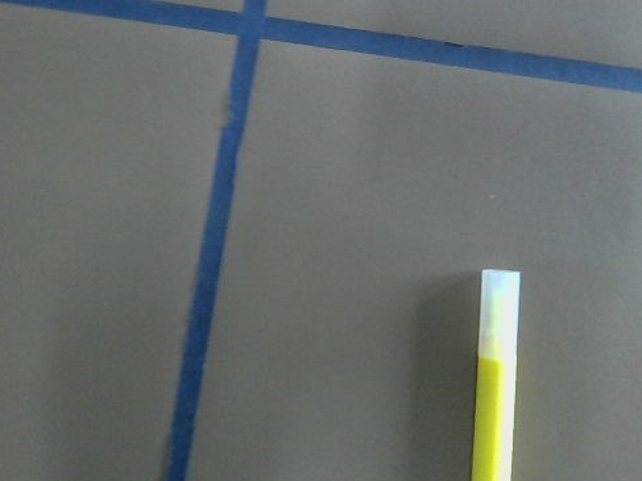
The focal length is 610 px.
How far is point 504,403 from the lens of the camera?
28.8 centimetres

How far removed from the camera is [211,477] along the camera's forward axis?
1.008ft

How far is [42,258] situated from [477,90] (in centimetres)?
22.8

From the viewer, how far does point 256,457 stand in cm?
30.5

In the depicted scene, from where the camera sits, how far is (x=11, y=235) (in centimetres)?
30.8

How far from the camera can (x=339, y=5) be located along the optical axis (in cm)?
29.0

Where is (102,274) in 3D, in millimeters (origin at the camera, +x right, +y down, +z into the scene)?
(-107, 17, 306)

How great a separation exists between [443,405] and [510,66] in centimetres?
16.7

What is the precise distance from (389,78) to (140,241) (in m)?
0.145

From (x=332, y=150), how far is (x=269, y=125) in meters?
0.033

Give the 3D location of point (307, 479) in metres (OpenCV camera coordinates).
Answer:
(-0.006, 0.116, 0.304)

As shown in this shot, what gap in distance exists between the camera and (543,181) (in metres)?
0.288

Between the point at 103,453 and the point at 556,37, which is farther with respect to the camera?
the point at 103,453

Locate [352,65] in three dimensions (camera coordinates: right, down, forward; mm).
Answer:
(15, -85, 291)

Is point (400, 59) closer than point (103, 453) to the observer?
Yes

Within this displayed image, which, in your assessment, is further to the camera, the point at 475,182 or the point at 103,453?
the point at 103,453

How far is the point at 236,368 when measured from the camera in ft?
0.995

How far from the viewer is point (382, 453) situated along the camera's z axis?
0.301 m

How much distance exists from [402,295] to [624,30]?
16.7cm

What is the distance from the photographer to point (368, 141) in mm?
293

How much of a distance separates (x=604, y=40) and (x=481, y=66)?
6.1 centimetres
